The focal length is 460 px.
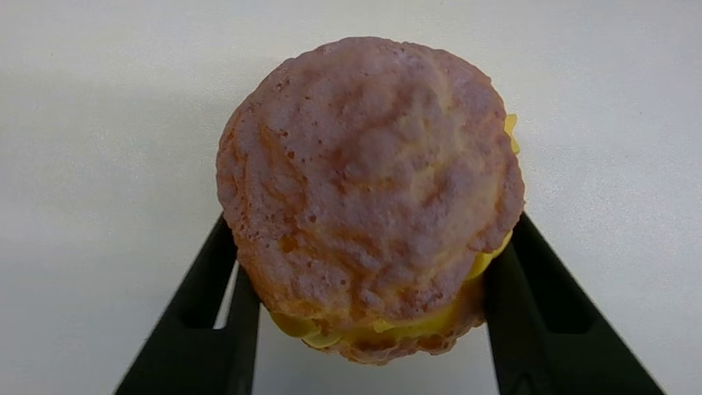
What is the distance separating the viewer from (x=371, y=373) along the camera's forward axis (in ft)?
0.496

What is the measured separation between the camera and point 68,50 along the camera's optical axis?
146 millimetres

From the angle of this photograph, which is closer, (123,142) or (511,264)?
(511,264)

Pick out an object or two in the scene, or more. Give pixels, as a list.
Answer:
- bun (369, 185)

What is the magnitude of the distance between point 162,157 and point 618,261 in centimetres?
15.6

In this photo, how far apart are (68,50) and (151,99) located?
3.2 centimetres

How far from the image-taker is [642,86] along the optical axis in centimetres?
15.7

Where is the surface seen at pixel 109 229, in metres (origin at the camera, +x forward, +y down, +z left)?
(0.147, 0.011, 0.080)

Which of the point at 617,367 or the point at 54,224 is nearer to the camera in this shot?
the point at 617,367

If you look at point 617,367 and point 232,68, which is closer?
point 617,367

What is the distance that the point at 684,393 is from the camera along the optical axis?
15.8 cm

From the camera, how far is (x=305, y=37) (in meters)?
0.150

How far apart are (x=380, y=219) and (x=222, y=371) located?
40 mm

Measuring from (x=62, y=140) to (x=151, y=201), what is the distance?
0.036 m

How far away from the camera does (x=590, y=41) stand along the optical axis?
0.512 ft

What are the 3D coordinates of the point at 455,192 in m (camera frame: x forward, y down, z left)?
(0.092, -0.001, -0.021)

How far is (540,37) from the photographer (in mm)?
155

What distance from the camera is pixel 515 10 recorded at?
154 millimetres
